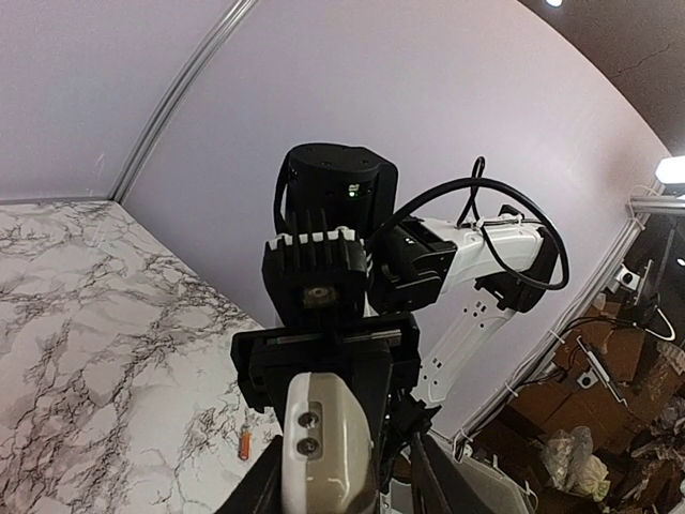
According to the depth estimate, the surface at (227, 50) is 69.9 centimeters from the camera.
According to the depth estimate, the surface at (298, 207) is 21.3 centimeters from the camera.
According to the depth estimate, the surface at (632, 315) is 59.1 centimeters from the camera.
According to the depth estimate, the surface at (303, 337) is 18.4 centimeters from the camera.
